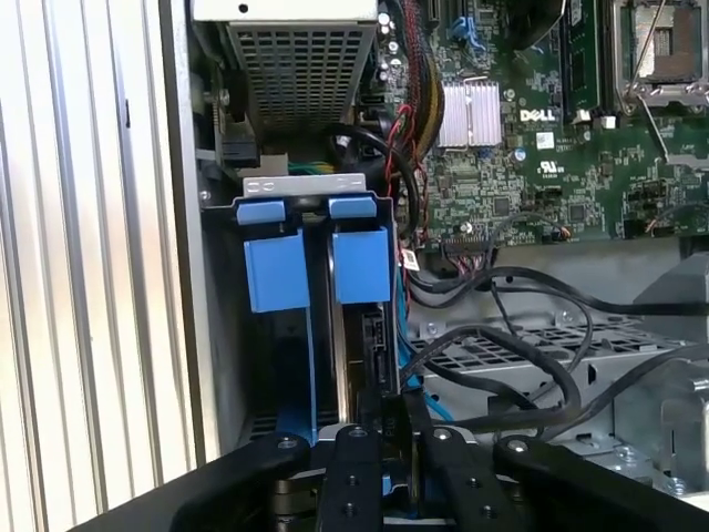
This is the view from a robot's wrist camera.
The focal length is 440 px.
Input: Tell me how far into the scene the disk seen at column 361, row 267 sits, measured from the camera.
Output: 16.2 centimetres
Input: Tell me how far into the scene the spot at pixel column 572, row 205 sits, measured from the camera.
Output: 32.0 centimetres
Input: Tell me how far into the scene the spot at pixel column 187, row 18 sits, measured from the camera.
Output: 14.2 centimetres
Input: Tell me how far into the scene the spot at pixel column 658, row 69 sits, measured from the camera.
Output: 32.2 centimetres
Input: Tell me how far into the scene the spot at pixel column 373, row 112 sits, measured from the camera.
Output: 28.0 centimetres
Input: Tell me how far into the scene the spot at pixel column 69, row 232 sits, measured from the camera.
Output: 28.8 centimetres
